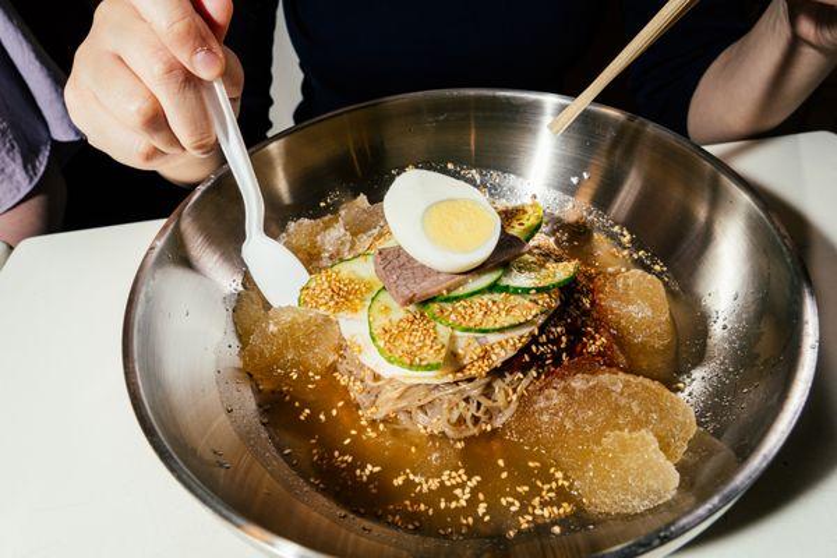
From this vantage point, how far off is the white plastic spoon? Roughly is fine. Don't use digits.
thirty-nine centimetres
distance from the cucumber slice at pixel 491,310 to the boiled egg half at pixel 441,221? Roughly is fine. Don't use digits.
five centimetres
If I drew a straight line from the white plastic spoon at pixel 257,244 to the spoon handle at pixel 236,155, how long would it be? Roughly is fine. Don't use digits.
five centimetres
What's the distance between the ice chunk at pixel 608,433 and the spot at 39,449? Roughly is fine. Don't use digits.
twenty-five centimetres
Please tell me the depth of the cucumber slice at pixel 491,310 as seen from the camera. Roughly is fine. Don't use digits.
thirty-five centimetres
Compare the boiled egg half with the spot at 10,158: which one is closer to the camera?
the boiled egg half
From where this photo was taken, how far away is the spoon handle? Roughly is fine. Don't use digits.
thirty-seven centimetres
